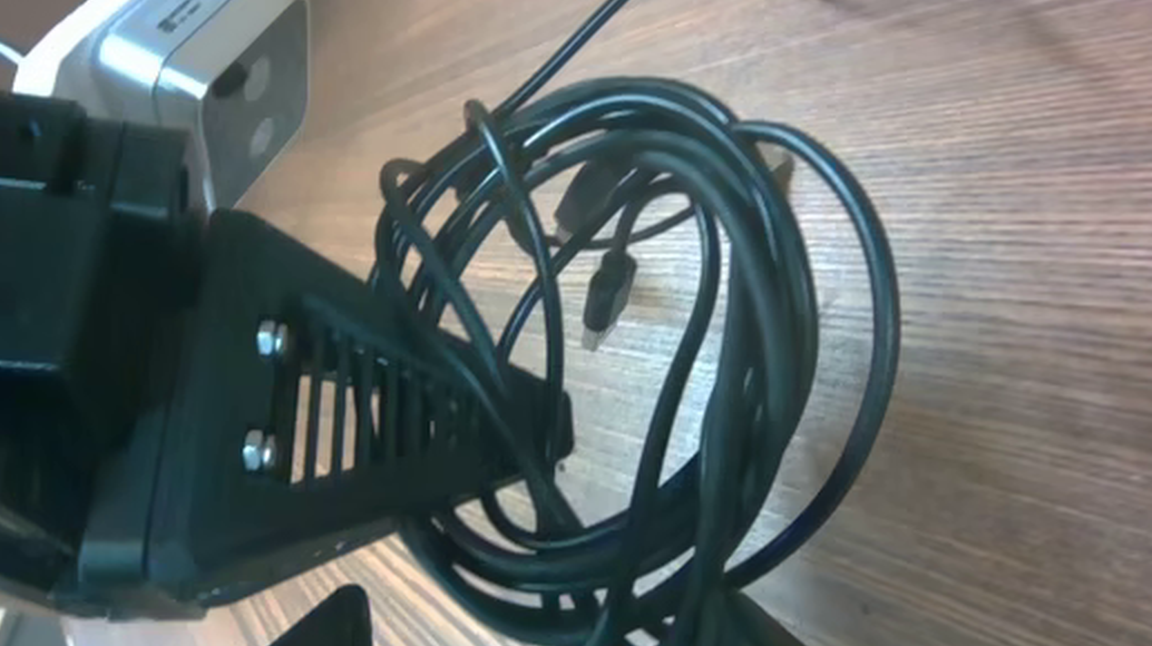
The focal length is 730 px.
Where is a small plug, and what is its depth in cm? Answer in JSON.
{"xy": [611, 279], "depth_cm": 27.9}
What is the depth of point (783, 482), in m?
0.21
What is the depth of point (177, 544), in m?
0.11
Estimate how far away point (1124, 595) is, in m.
0.15
